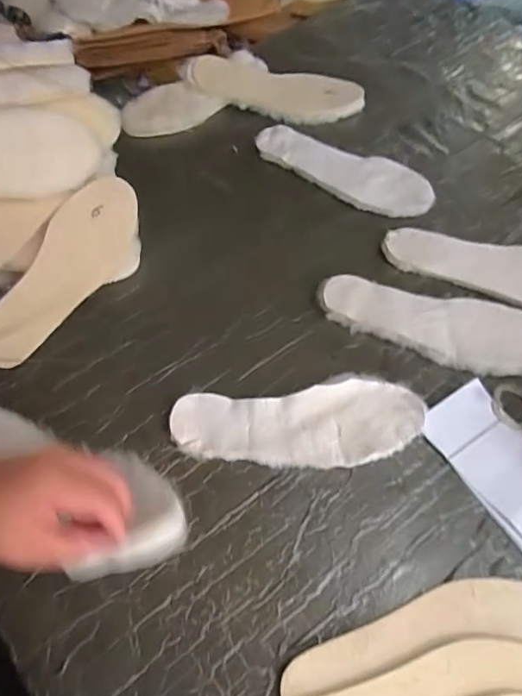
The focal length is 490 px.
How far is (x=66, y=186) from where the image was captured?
58.7 cm

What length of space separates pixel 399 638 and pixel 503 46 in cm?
97.4

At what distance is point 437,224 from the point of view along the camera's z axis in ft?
2.372

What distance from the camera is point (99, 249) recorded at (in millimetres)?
611

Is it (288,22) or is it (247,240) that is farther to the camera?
(288,22)

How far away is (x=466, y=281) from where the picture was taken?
66.2cm

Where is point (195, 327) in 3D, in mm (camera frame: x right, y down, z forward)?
(-86, -25, 625)

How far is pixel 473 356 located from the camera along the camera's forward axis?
1.926 feet

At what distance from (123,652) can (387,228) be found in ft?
1.947

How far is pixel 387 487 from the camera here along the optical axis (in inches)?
20.53

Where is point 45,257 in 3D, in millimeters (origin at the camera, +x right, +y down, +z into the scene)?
(-269, -111, 588)

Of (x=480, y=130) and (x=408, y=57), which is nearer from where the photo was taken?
(x=480, y=130)

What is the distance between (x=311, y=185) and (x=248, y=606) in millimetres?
577

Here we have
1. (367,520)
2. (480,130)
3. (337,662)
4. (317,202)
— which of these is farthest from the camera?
(480,130)

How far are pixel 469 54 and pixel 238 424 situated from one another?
814 millimetres

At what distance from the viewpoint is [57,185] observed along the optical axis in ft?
1.902

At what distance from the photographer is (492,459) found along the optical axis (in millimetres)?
534

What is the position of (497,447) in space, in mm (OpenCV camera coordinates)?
(250, 108, 540)

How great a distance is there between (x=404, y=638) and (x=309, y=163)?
0.627 metres

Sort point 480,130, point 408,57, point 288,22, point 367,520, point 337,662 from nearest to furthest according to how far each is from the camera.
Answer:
point 337,662, point 367,520, point 480,130, point 408,57, point 288,22

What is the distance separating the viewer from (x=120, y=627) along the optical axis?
1.402 feet

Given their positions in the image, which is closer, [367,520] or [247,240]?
[367,520]

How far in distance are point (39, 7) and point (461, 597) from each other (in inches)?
41.36
